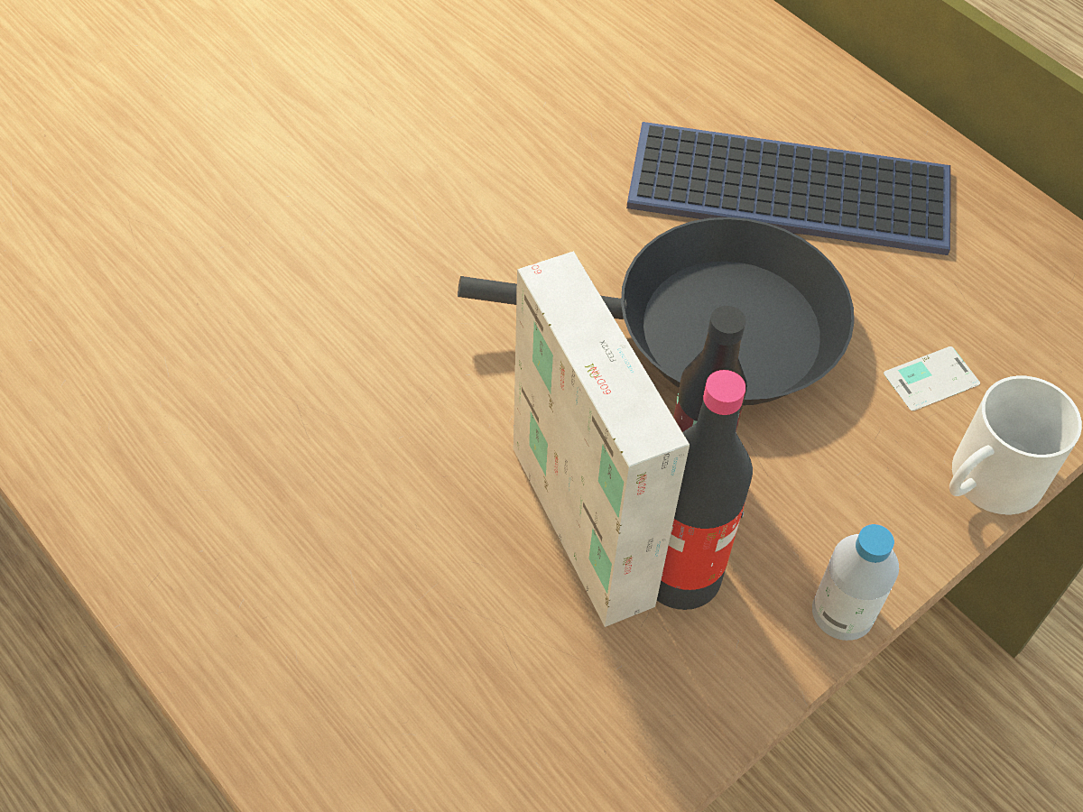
Which is the more distant of the card at (x=931, y=378) and the bottle at (x=708, y=498)?
Answer:
The card.
0.7 meters — is the mug at (x=1026, y=429) closer than that to the camera? Reply YES or NO.
Answer:
NO.
Estimate the distance between the camera and the pan at (x=741, y=275).
Answer:
1.51 meters.
